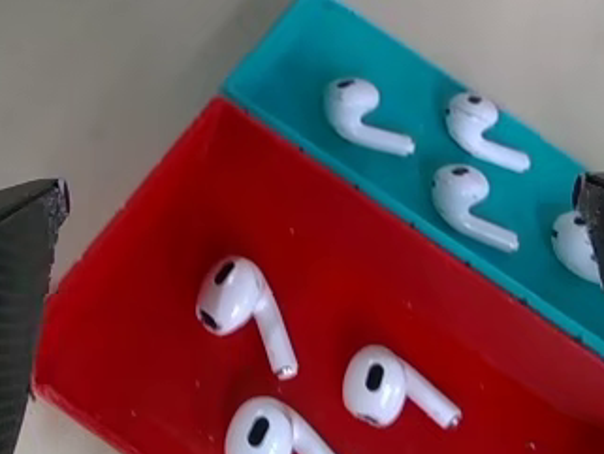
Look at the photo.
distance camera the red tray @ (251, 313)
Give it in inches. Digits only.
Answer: 7.8
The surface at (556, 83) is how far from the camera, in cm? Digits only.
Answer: 27.1
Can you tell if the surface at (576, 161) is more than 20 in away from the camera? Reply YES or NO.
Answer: NO
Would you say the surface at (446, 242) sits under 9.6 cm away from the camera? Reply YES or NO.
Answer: NO
